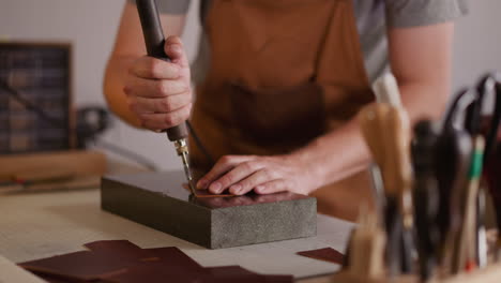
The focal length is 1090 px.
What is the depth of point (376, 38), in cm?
206.3
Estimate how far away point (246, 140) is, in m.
2.085
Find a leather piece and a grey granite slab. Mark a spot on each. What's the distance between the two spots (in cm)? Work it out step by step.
Leather piece: at (324, 255), depth ≈ 142.7 cm
Grey granite slab: at (208, 212), depth ≈ 146.4 cm
Gap across the image ≈ 16.3 cm
Depth gap = 146.4 − 142.7 = 3.7 cm
Total distance = √(gap across the image² + depth gap²) = √(16.3² + 3.7²) = 16.7 cm
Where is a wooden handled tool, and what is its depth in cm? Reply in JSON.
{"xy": [395, 176], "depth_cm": 117.1}
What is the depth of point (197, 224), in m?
1.488
